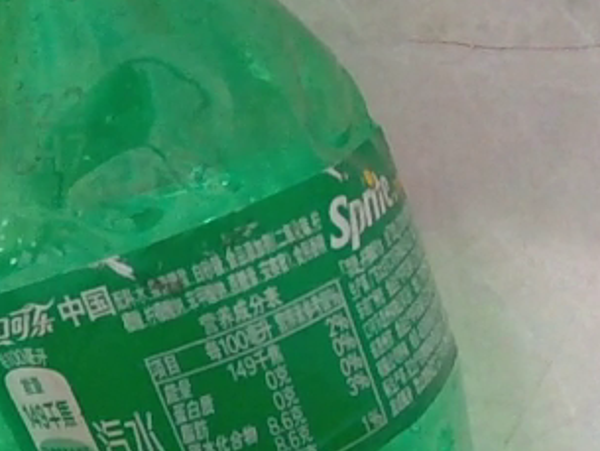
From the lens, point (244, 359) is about 7.9 cm away.
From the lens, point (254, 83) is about 8.3 cm away.
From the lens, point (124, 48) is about 8.3 cm away.
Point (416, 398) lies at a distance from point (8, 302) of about 4.7 cm.
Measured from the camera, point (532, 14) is 13.0 cm away.
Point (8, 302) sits 8.0 cm from the camera.
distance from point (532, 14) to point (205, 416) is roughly 8.8 cm
